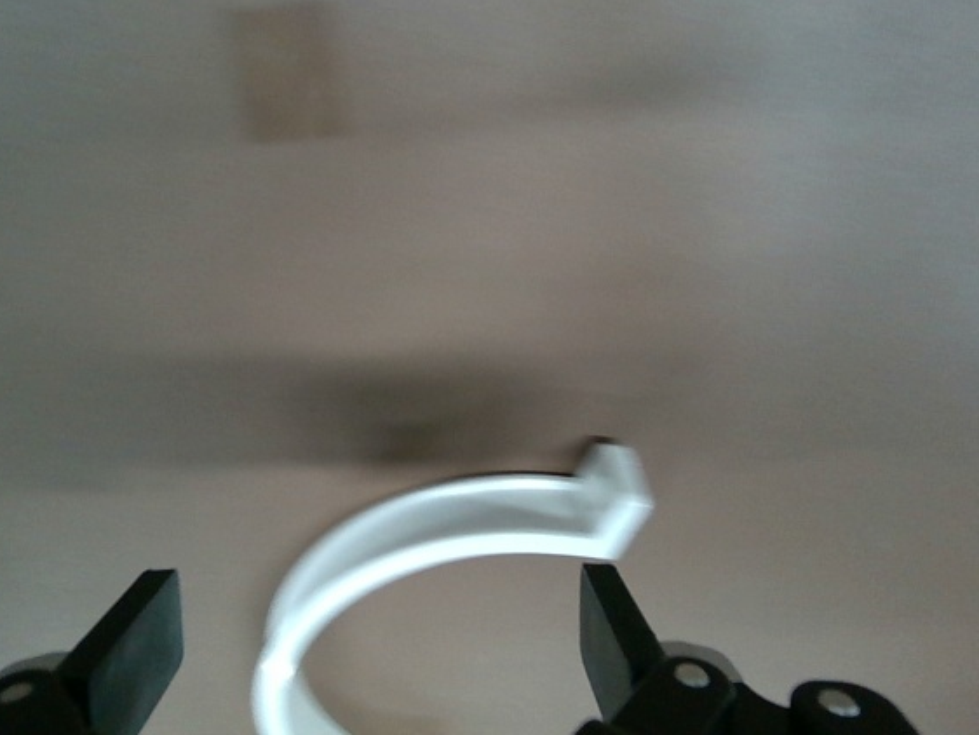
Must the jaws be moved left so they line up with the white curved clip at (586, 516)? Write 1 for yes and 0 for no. 0
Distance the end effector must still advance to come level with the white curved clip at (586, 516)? about 4 cm
